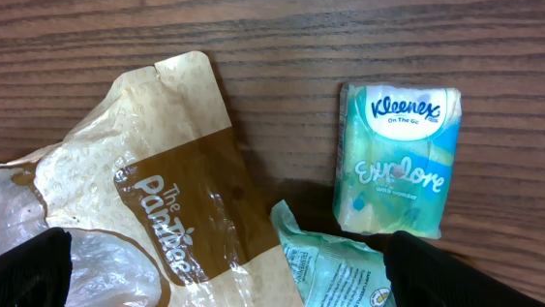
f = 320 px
For the fingers to point straight at the packet at (399,121), how much horizontal and vertical travel is needed in cm? Use signs: + is right and up. (7.6, 1.5)
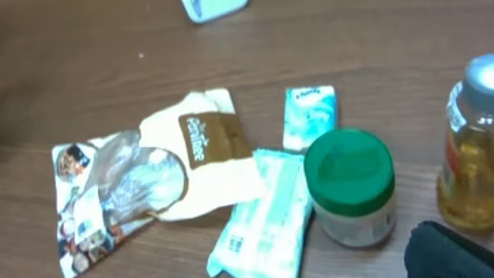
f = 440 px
For the fingers to point straight at the tissue packet at (260,244), how much horizontal and vertical travel is needed in cm? Positive means right and up. (5.3, -21.2)
